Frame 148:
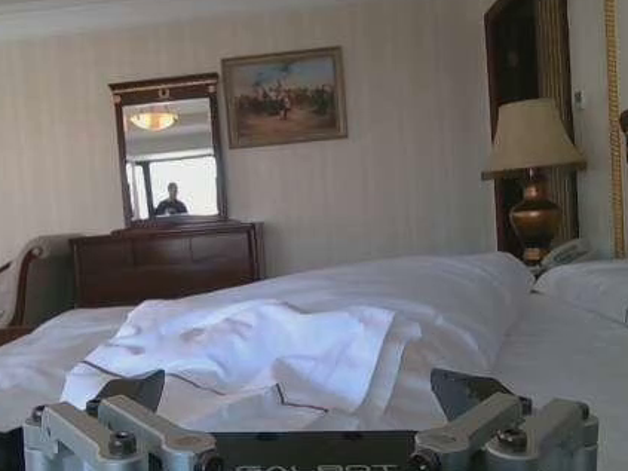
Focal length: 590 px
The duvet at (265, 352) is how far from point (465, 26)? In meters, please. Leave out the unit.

3.70

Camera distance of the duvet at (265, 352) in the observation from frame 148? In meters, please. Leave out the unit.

0.67

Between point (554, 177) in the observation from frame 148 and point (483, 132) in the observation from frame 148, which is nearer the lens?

point (554, 177) in the observation from frame 148

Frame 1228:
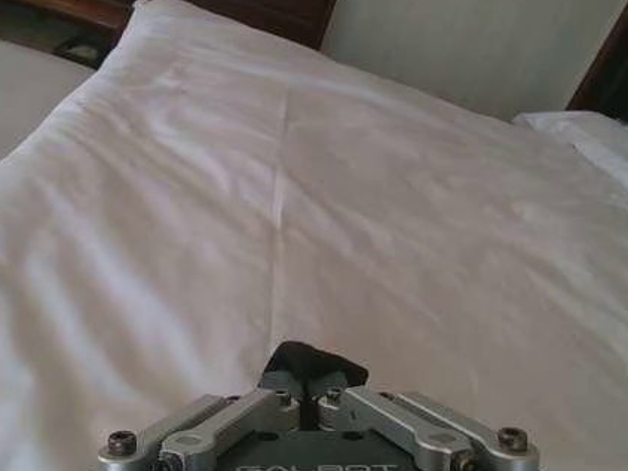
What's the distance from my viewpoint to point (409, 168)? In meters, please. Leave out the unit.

0.92

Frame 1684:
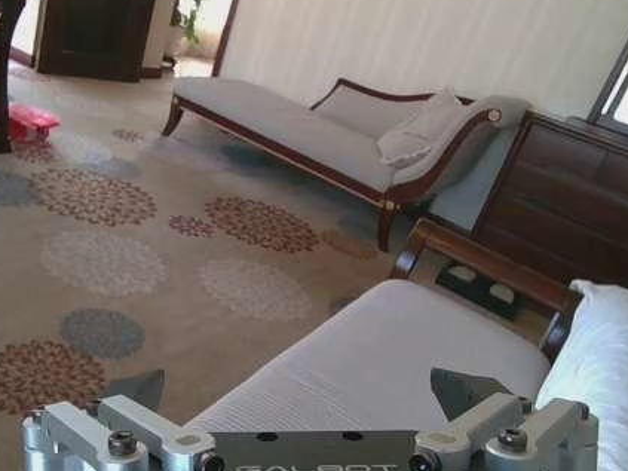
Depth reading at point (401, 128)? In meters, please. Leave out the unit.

3.29

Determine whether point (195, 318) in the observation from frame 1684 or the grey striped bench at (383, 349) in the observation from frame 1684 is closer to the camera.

grey striped bench at (383, 349) in the observation from frame 1684

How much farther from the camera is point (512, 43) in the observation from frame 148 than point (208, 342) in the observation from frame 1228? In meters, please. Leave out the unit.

3.24

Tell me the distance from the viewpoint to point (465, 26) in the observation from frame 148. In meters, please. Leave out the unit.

3.89

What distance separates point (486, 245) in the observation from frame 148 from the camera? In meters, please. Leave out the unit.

3.94

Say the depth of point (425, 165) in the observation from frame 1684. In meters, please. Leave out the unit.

2.87

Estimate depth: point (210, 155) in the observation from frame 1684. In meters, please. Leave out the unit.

3.51

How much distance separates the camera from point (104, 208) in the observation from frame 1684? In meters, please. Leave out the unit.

2.41

